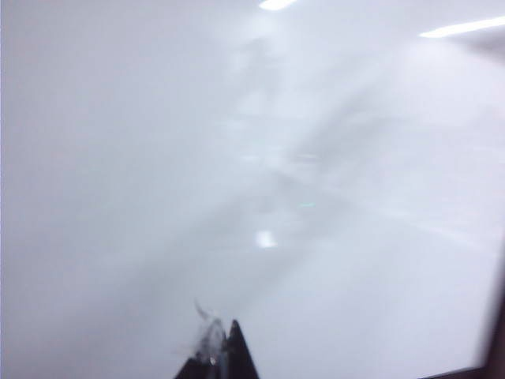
[request] Which way to the whiteboard near (158, 158) from the tool tip, left or right?
[reply] Left.
